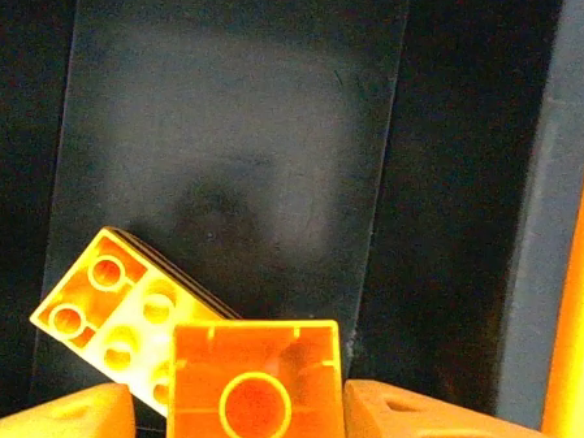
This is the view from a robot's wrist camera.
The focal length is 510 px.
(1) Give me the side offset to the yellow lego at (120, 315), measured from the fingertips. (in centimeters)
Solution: left by 3.0 cm
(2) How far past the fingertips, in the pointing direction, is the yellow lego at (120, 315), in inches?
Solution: approximately 1.6 in
